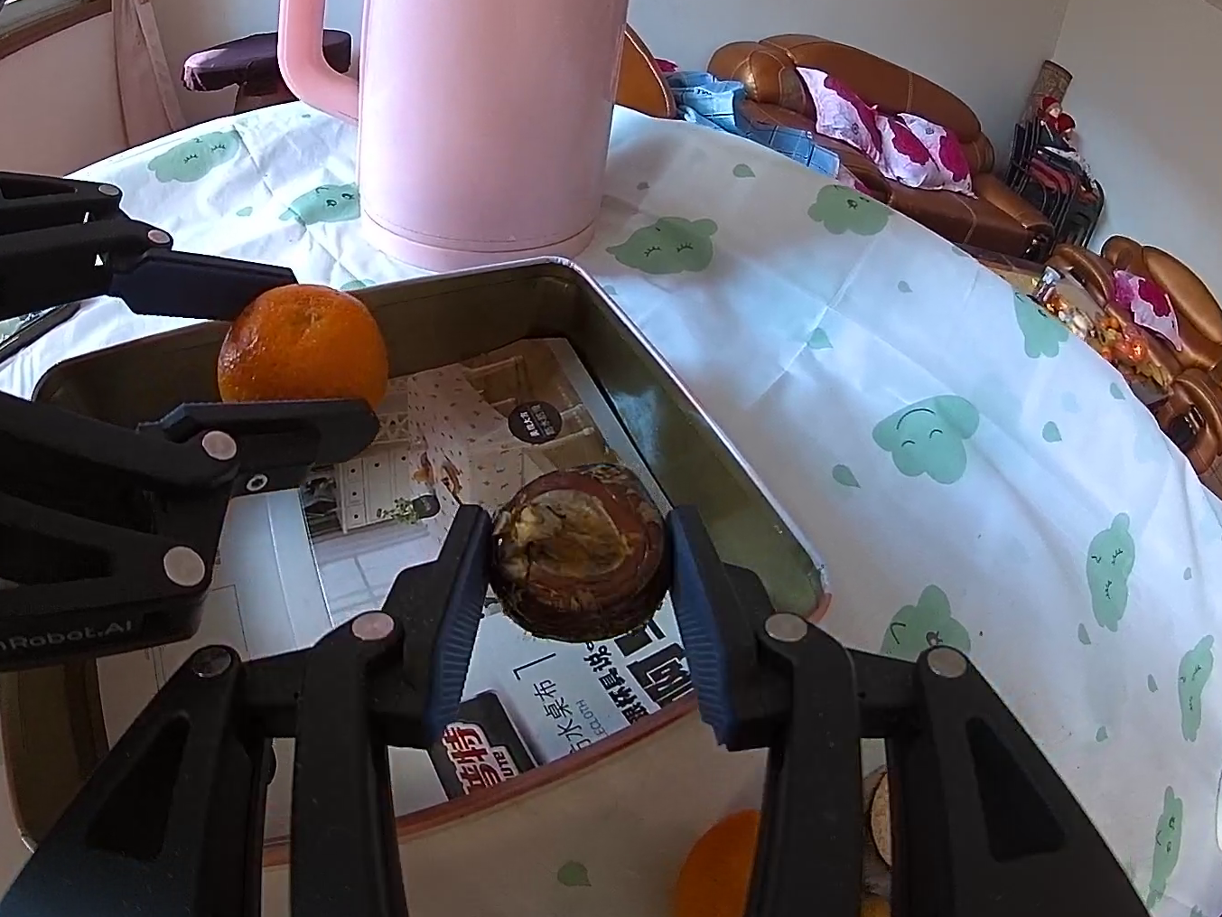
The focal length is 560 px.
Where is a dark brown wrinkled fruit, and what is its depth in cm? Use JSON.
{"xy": [579, 556], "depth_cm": 10.1}
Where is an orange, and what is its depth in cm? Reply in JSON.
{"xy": [303, 340], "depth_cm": 12.2}
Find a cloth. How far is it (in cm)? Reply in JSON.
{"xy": [981, 487], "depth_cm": 20.7}
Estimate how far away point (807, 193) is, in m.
0.291
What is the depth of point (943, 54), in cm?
236.3
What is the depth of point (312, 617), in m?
0.132
